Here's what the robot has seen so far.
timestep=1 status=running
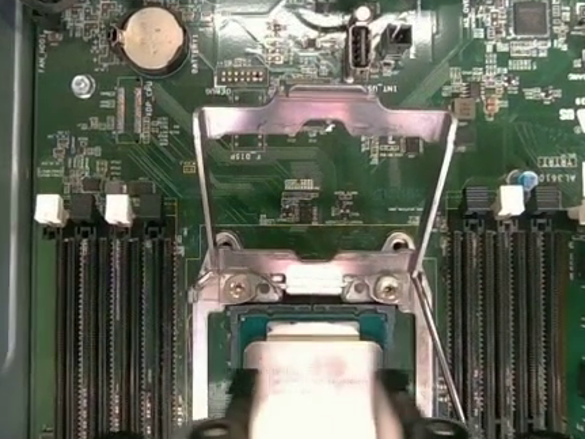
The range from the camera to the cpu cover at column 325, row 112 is 0.17 m.
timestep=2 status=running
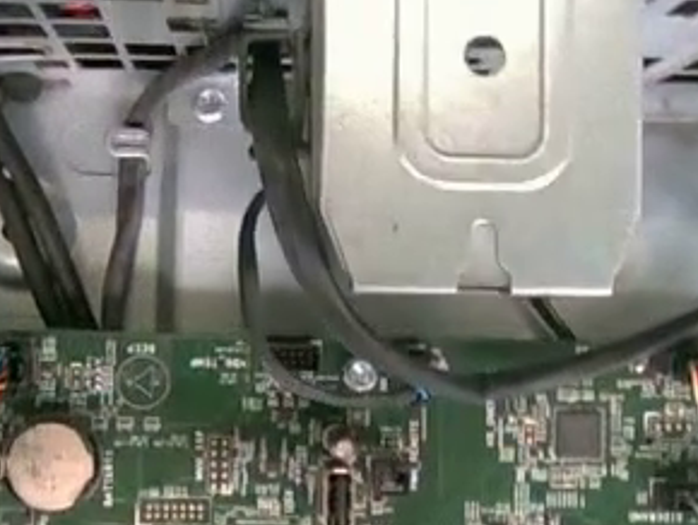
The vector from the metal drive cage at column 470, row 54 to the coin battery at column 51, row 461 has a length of 0.13 m.
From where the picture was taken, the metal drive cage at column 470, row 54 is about 0.15 m away.
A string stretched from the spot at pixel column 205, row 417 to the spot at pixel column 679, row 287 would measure 0.12 m.
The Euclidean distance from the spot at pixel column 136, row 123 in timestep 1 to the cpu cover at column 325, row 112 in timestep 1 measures 0.06 m.
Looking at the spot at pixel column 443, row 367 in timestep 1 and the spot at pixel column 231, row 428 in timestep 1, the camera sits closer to the spot at pixel column 231, row 428 in timestep 1.
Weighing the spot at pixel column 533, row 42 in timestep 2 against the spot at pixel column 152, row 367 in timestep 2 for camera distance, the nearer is the spot at pixel column 533, row 42 in timestep 2.
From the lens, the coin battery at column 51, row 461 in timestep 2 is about 0.21 m away.
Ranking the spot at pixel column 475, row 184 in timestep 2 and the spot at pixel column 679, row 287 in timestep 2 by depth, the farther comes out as the spot at pixel column 679, row 287 in timestep 2.
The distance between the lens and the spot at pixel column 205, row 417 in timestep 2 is 0.22 m.
